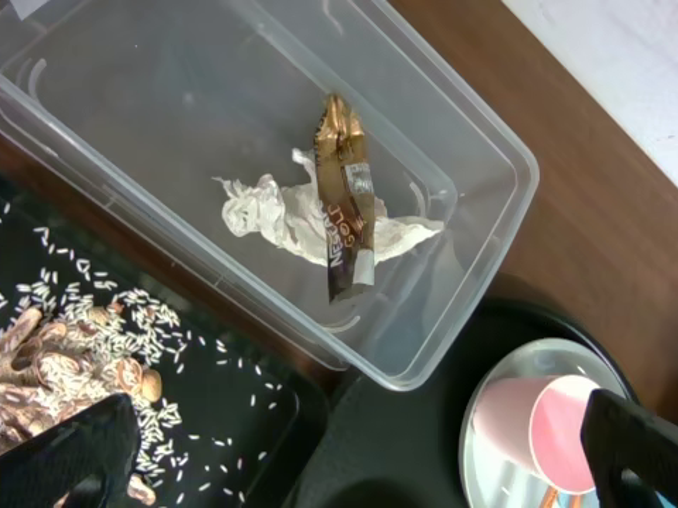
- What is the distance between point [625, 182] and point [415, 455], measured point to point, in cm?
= 37.1
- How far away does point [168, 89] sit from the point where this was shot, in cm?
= 32.8
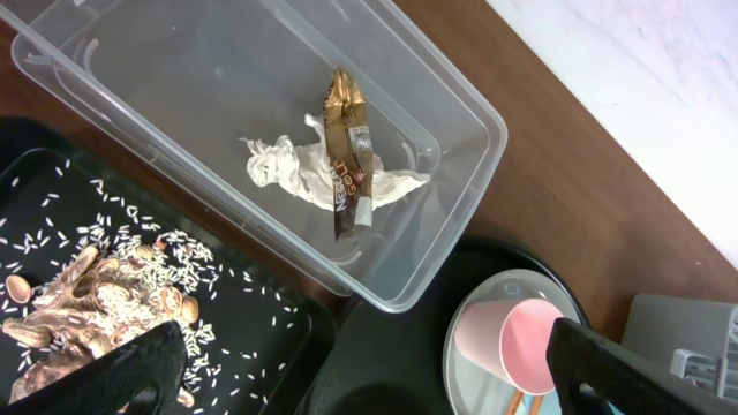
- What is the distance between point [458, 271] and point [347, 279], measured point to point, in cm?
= 18.3
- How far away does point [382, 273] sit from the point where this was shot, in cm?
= 32.0
